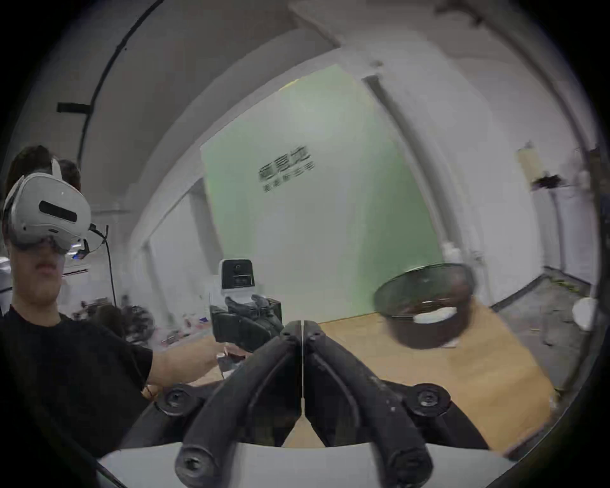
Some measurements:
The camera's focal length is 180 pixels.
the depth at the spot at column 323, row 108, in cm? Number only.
76.8
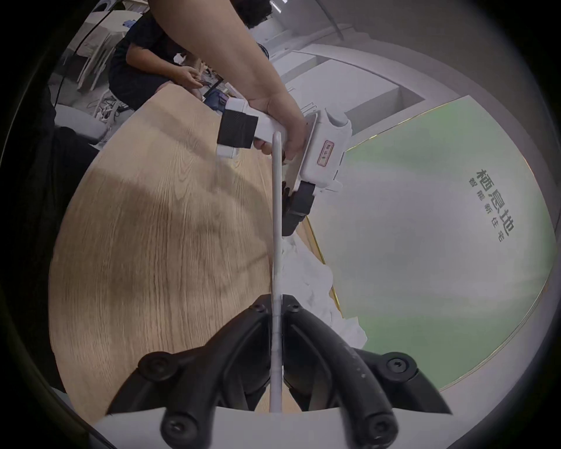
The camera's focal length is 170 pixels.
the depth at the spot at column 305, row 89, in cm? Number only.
204.3
